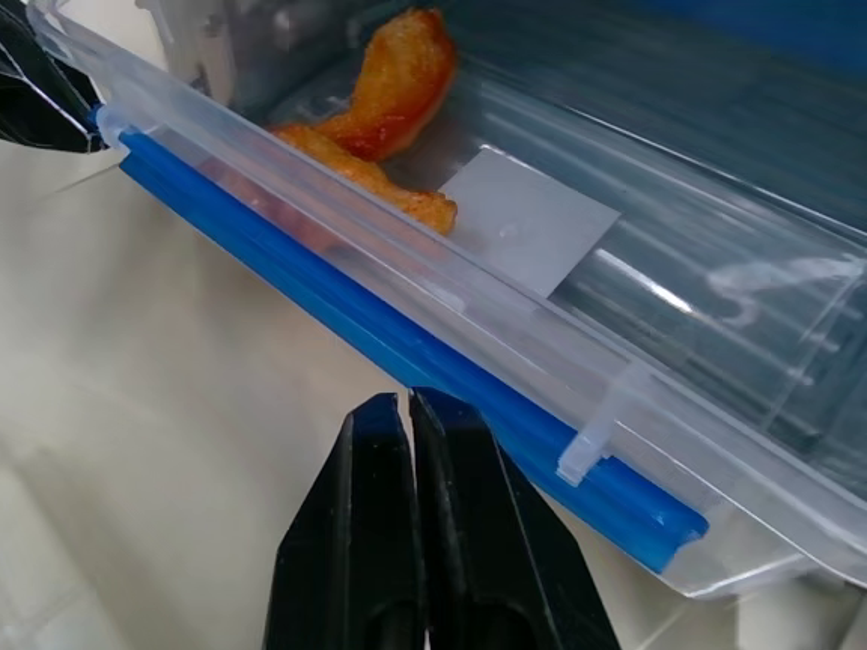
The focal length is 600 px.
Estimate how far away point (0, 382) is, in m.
0.210
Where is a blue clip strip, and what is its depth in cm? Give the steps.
Location: (401, 345)
Opposite edges: (123, 161), (681, 545)
Size in pixels = √((681 − 123)² + (545 − 161)²) = 677 px
Real size ≈ 15.2 cm
Depth = focal length × real size / size in pixels = 600 × 15.2 / 677 = 13.5 cm
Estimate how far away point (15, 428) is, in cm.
19.9
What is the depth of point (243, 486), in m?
0.189
